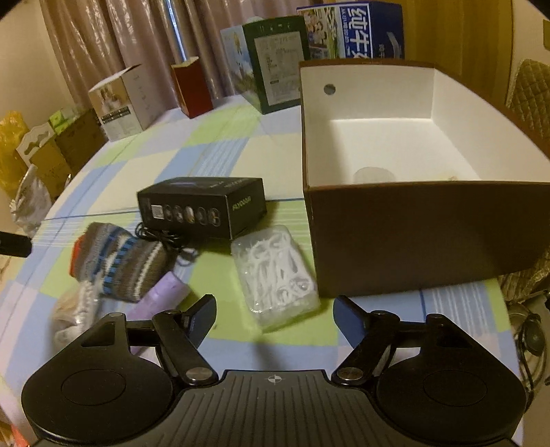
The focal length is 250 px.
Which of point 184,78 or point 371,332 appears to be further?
point 184,78

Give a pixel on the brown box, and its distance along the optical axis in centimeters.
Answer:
(429, 237), 14.4 centimeters

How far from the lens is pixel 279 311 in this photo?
0.194m

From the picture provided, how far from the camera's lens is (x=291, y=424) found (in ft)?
0.137

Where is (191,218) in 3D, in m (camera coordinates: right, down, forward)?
(-0.082, -0.020, 0.245)

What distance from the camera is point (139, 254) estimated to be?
261 mm

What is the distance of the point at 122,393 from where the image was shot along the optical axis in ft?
0.144

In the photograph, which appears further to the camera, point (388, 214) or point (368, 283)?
point (368, 283)

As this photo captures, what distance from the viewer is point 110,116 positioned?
555 mm

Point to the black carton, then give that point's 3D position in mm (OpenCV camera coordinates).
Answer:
(206,206), at (-63, -30, 234)

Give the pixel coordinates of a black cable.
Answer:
(165,240)

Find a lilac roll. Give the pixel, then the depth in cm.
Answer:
(161, 299), 21.2 cm

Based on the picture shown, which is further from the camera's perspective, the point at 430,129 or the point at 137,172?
the point at 137,172

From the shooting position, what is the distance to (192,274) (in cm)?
25.8

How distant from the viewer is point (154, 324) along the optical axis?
0.276ft

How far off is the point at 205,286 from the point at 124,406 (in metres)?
0.208

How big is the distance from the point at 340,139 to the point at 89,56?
191.2 cm

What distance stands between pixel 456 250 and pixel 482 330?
8.4 centimetres

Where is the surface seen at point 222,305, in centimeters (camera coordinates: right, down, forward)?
(-4.7, 6.1, 22.8)

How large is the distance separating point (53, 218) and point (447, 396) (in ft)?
2.190

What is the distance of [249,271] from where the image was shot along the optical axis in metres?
0.223
